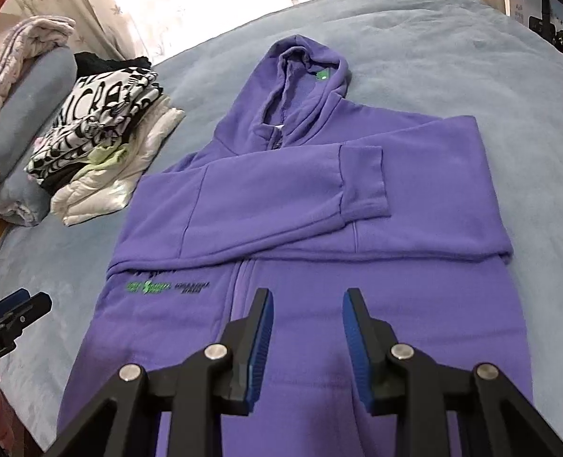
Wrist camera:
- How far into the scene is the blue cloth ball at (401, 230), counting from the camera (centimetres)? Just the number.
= not visible
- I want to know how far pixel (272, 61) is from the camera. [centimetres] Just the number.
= 50.2
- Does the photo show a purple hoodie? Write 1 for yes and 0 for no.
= 1
